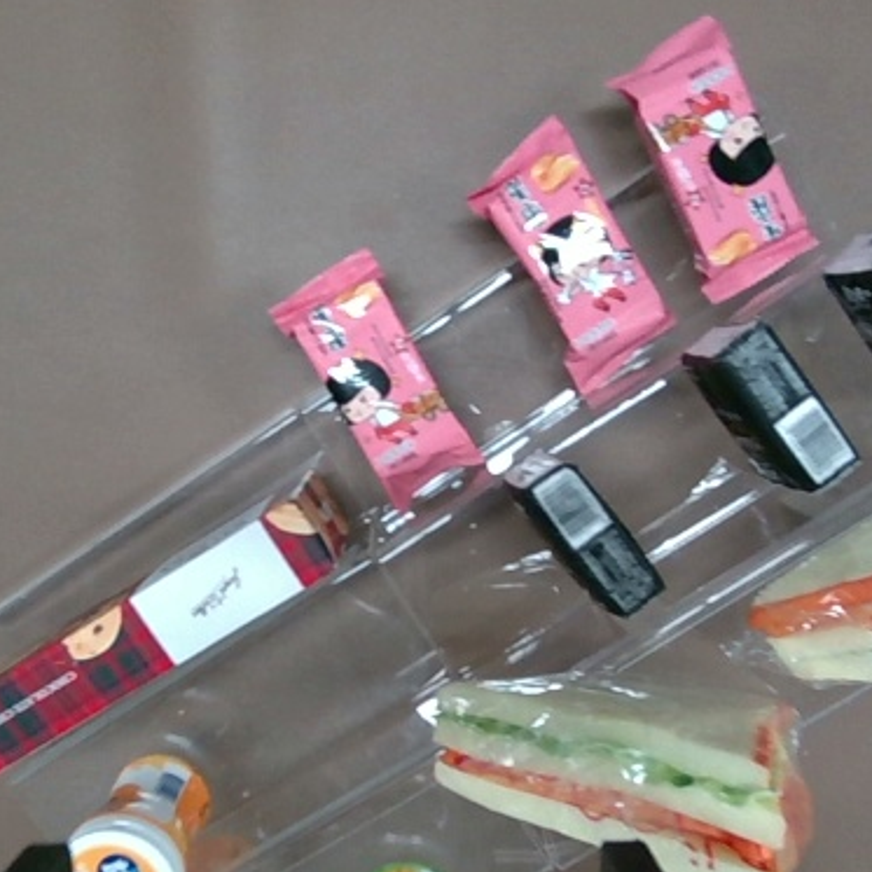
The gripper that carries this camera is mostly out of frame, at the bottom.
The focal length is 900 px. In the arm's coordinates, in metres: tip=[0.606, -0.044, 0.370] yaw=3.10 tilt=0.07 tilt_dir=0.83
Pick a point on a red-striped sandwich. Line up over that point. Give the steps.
Red-striped sandwich: at (618, 767)
Where the gripper would land: (412, 538)
Offset right in the image ≈ 0.077 m
Offset up in the image ≈ -0.059 m
Image right, in the arm's axes = (cos(yaw), sin(yaw)) = (cos(3.10), sin(3.10)) = (-0.999, 0.042)
Image up, in the arm's axes = (-sin(yaw), cos(yaw)) = (-0.042, -0.999)
Move = offset right × image right + offset up × image up = 0.077 × (-0.999, 0.042) + (-0.059) × (-0.042, -0.999) = (-0.074, 0.062) m
Target = tip + move = (0.606, -0.044) + (-0.074, 0.062) = (0.532, 0.018) m
Distance to move = √((-0.074)² + 0.062²) = 0.097 m
Lined up to begin with (within 0.02 m)? 0.097 ≥ 0.02, so no
